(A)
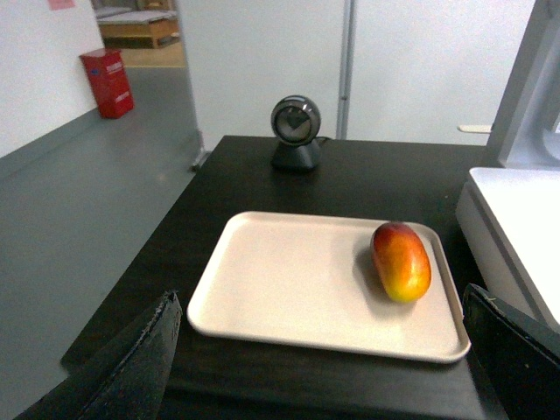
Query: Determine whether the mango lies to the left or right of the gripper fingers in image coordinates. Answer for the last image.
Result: right
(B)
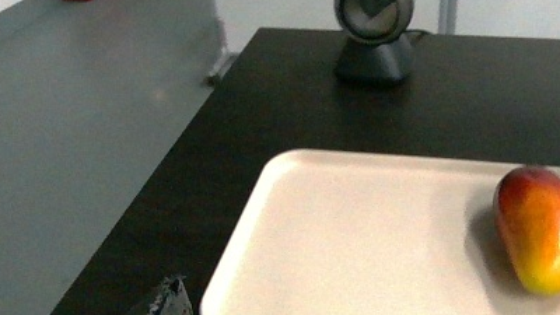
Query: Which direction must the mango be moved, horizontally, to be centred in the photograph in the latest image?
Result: left
